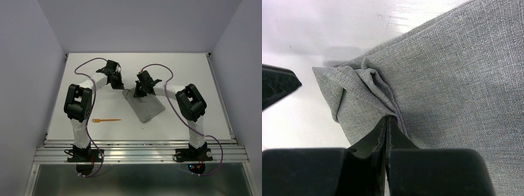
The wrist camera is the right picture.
Distance of the spot at (268, 143) from the lens?
a) 135 millimeters
b) 281 millimeters
b
Estimate the camera's range to the spot at (434, 112).
a) 133 millimeters
b) 354 millimeters
c) 217 millimeters
a
please estimate depth for the spot at (428, 40)
a) 757 millimeters
b) 403 millimeters
c) 214 millimeters
d) 114 millimeters
d
farther from camera: the spot at (402, 128) than the spot at (418, 34)?
a) Yes
b) No
a
Along the viewing direction, how far away is the cloth near (458, 73)?
a) 216 millimeters
b) 116 millimeters
b
Give the depth of the spot at (503, 19) relative to the camera.
a) 96 millimeters
b) 58 millimeters
a
